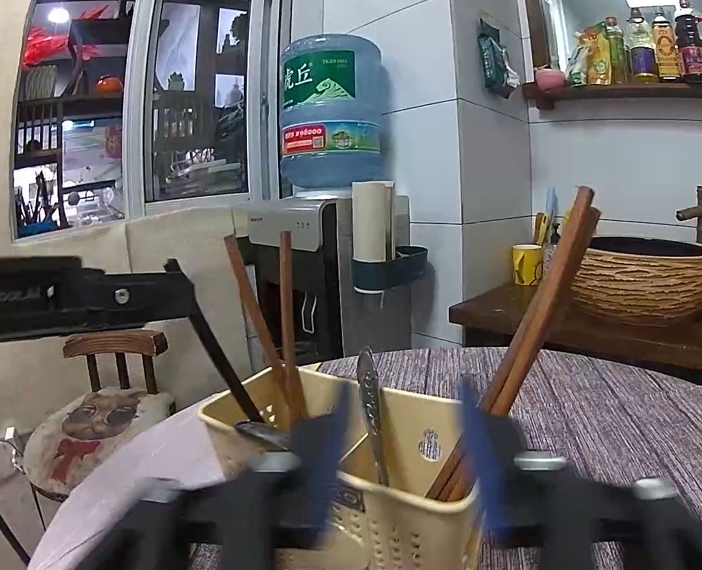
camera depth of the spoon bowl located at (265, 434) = 6.0 inches
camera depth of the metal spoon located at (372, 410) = 7.6 inches
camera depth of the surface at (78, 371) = 30.1 inches
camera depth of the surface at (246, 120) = 40.9 inches
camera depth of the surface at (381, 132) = 38.7 inches
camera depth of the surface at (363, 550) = 5.6 inches
